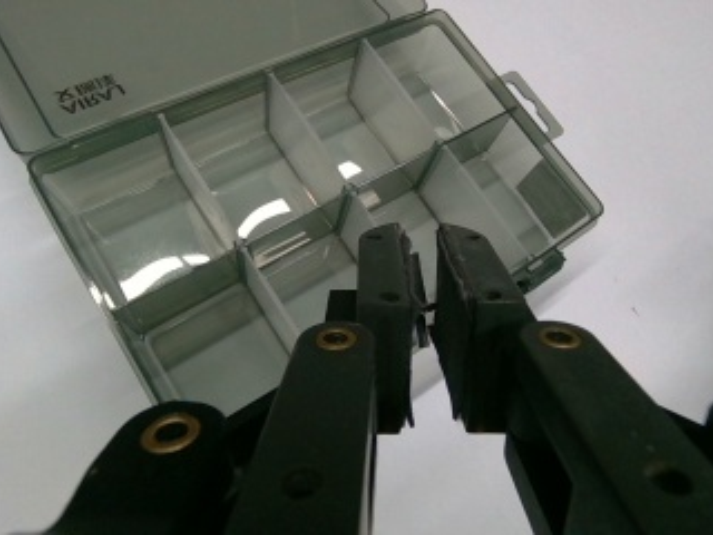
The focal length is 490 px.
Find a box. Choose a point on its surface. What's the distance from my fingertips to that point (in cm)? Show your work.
Where the fingertips would meet: at (431, 276), depth ≈ 11.2 cm
Box: at (235, 128), depth ≈ 23.2 cm
Forward = object depth − fingertip depth = 23.2 − 11.2 = 12.0 cm
Right of the fingertips ≈ -8.3 cm
Down from the fingertips ≈ -6.9 cm
Total distance = √(forward² + right² + down²) = √(12.0² + (-8.3)² + (-6.9)²) = 16.1 cm
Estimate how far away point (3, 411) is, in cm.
17.4
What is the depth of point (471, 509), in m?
0.199
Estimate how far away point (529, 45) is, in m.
0.304
